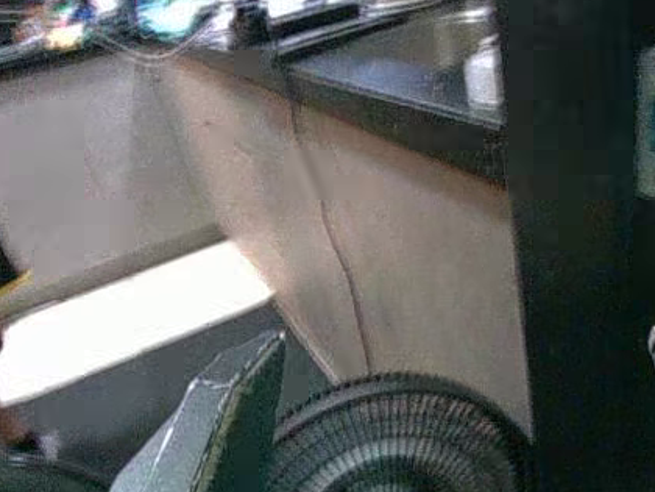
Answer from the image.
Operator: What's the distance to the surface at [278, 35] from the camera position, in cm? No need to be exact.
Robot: Approximately 96 centimetres
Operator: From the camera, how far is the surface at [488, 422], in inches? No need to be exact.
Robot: Approximately 24 inches
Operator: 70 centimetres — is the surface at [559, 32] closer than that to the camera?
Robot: Yes
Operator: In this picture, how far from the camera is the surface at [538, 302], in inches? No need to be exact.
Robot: Approximately 16 inches
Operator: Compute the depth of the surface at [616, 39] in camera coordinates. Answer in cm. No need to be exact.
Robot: Approximately 26 centimetres
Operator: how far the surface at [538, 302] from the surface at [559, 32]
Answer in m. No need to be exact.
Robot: Approximately 0.18 metres
